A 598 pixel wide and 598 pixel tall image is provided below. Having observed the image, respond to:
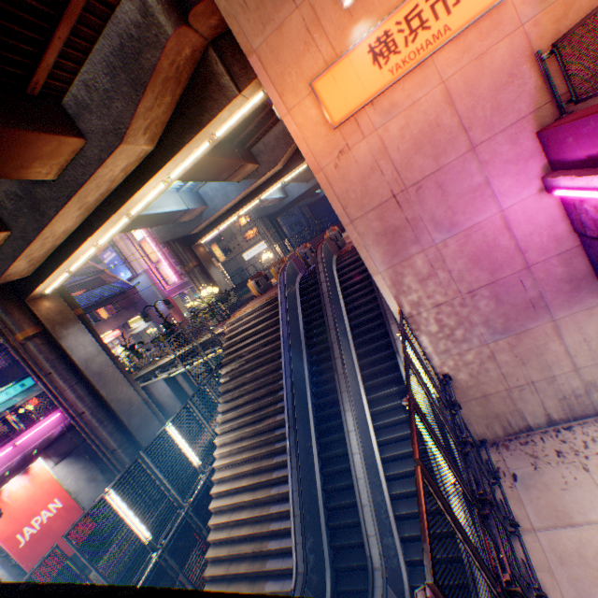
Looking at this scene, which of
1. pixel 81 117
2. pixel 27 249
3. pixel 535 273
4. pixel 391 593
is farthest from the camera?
pixel 27 249

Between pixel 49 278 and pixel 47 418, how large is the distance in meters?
7.65

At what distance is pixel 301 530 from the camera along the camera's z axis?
750 centimetres

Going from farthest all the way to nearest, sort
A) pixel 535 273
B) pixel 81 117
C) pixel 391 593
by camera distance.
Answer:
pixel 81 117, pixel 535 273, pixel 391 593

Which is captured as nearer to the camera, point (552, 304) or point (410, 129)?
point (410, 129)

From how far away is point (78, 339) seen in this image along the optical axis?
51.9ft

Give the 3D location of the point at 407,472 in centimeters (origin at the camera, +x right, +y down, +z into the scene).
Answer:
(283, 451, 778)

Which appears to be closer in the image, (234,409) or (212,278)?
(234,409)

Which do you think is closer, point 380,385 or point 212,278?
point 380,385

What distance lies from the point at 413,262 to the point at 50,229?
12.8 meters

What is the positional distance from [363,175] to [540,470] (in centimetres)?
844

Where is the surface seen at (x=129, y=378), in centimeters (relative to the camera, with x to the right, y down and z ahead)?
(-996, 469, 1756)

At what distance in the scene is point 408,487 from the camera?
298 inches

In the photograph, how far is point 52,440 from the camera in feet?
49.7

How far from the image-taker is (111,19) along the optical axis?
7812 millimetres

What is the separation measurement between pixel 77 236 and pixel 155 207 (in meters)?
7.02

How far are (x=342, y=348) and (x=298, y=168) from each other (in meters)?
17.8

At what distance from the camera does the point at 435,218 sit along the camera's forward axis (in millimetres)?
7121

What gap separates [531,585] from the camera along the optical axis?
563 centimetres

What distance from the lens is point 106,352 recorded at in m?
17.1

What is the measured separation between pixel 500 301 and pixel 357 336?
186 inches

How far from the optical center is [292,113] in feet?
23.4

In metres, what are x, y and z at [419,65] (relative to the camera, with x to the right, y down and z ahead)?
(2.49, -4.84, 6.21)
